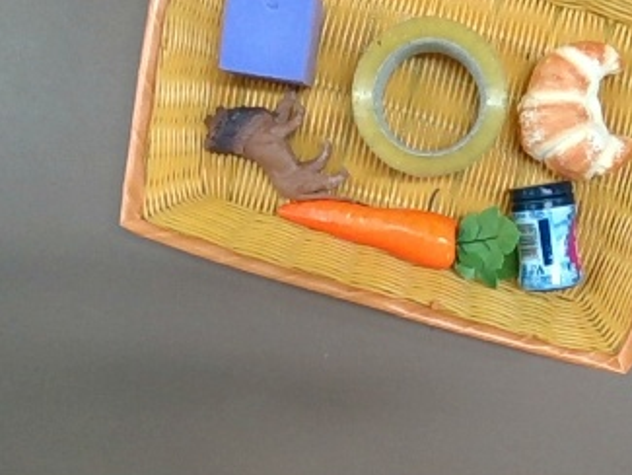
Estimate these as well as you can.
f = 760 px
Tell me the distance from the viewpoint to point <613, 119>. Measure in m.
0.559
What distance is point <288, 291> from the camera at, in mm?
617
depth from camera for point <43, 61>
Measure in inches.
25.0
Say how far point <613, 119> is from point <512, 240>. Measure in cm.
12.4
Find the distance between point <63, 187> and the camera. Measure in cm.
64.1
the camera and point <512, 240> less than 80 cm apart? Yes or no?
yes
